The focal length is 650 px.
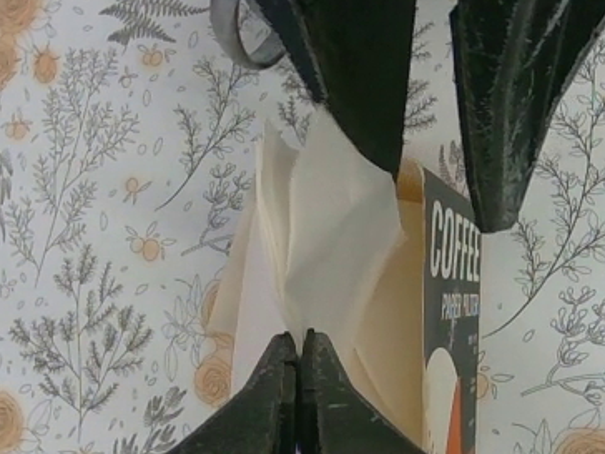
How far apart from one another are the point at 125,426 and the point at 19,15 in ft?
0.921

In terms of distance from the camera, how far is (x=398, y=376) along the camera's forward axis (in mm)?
240

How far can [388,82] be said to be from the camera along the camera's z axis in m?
0.155

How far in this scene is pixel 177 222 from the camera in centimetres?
38.6

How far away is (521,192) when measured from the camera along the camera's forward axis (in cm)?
13.9

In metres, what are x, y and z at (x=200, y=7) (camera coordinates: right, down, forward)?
(-0.061, -0.130, 0.397)

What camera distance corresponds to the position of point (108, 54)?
41.6 centimetres

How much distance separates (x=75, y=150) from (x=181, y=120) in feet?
0.254

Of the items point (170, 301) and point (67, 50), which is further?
point (67, 50)

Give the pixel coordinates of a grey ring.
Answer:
[231,35]

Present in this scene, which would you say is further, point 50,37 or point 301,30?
point 50,37

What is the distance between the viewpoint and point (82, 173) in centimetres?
41.3

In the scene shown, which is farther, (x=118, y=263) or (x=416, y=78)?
(x=118, y=263)

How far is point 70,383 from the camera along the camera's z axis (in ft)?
1.310

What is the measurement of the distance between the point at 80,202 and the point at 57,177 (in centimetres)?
2.5

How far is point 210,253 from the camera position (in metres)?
0.376

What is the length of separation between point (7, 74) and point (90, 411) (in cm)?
23.1

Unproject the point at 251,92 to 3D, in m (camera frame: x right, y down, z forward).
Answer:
(-0.029, -0.077, 0.379)
